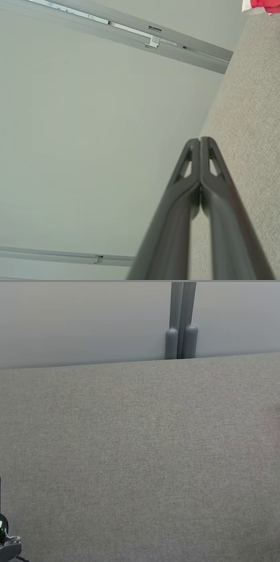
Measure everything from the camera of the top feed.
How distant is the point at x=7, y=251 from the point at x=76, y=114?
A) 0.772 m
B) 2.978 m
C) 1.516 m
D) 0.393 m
A) 0.772 m
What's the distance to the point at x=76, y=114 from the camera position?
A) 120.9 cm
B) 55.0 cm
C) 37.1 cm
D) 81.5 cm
D) 81.5 cm
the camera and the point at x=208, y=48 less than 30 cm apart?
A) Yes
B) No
B) No
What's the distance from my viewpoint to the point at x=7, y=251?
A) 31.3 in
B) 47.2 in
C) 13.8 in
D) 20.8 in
B) 47.2 in
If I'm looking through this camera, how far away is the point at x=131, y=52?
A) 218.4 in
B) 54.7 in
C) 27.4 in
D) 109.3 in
C) 27.4 in
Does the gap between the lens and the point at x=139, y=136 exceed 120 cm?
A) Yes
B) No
B) No
